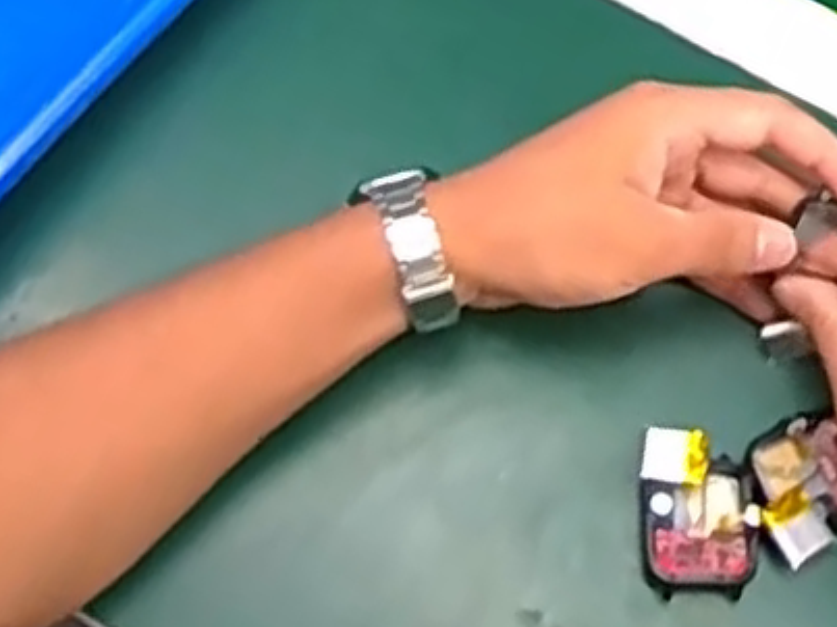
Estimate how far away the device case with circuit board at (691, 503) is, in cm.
46.0
